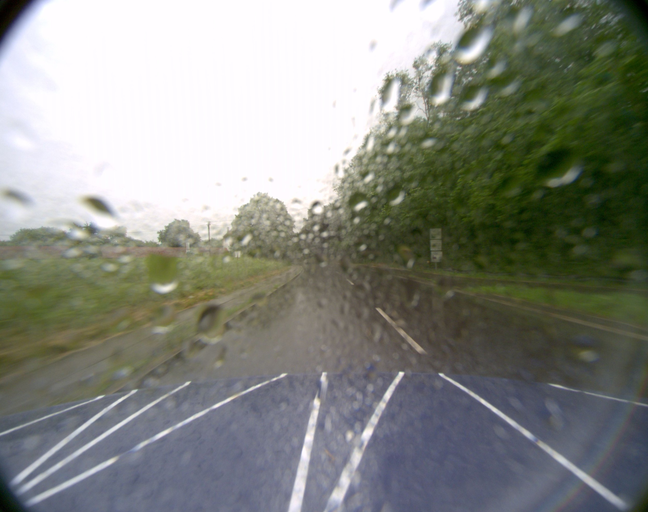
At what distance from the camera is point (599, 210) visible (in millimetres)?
8583

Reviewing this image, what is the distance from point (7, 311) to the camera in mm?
4131

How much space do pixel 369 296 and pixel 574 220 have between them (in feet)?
29.1

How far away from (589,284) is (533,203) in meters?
3.47

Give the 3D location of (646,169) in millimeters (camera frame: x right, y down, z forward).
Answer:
(9457, -2627, 6705)

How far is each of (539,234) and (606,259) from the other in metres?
2.78

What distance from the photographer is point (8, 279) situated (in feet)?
17.0

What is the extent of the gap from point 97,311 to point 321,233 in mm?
55881

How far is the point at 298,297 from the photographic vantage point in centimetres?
946

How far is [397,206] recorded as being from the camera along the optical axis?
15.7 m

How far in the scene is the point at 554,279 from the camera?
920cm

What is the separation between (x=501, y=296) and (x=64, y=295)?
11.9m

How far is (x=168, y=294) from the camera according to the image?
291 inches

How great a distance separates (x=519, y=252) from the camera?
37.9 feet

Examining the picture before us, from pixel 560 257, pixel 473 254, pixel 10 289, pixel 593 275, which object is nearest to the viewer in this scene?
pixel 10 289

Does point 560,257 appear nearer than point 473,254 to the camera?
Yes

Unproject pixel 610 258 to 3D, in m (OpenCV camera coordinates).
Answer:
(11.00, 0.02, 8.77)

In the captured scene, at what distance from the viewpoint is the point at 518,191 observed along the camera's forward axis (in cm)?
927

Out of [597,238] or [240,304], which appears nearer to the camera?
[240,304]

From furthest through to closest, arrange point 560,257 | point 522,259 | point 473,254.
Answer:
point 473,254, point 522,259, point 560,257

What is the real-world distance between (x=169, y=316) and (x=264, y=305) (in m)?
3.02

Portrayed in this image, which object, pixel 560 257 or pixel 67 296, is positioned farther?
pixel 560 257

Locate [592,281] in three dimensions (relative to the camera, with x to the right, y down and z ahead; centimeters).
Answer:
(978, 82, 831)
